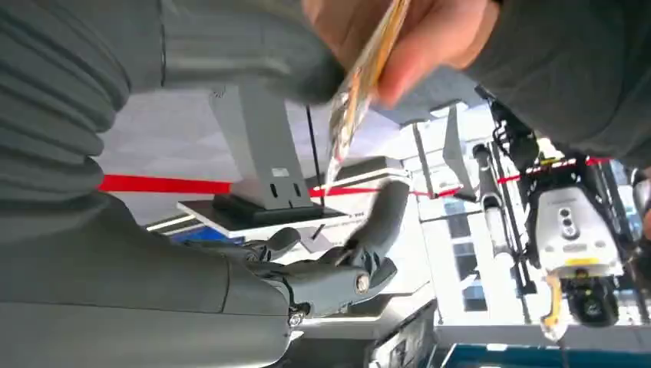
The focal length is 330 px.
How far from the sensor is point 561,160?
1576 mm

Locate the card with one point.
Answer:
(361, 84)

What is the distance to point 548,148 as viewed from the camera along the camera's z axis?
1.589 m

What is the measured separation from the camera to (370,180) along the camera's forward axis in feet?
17.307
